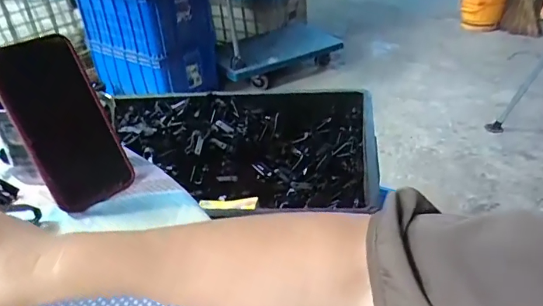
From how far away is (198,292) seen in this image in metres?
0.308

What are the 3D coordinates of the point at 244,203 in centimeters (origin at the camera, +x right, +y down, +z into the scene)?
(-4.8, 8.9, 81.2)

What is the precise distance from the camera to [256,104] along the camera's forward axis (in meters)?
1.019

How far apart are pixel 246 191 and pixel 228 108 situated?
0.243m

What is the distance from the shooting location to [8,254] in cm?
28.9

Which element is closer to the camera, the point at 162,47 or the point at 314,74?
the point at 162,47

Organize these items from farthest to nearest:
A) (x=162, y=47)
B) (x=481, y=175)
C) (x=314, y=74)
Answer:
(x=314, y=74)
(x=162, y=47)
(x=481, y=175)

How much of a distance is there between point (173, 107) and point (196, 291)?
0.786 meters

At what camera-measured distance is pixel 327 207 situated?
0.809 metres

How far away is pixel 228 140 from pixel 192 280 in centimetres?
67.2

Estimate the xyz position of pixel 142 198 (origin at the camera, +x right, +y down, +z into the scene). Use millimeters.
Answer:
(-125, 44, 451)

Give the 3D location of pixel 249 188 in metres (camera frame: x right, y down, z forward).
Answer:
(-0.043, 0.069, 0.898)

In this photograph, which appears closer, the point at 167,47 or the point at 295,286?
the point at 295,286

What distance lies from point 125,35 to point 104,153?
83.62 inches

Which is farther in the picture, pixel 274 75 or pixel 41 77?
pixel 274 75

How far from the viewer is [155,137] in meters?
0.921

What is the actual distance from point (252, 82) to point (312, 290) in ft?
7.840

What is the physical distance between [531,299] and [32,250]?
29.2 centimetres

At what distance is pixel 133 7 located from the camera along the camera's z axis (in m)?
2.224

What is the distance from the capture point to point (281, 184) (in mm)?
917

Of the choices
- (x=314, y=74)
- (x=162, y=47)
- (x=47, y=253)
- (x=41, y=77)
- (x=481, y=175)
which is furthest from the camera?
(x=314, y=74)

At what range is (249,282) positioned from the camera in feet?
1.006

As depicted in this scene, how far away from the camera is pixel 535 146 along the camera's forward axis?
1963mm
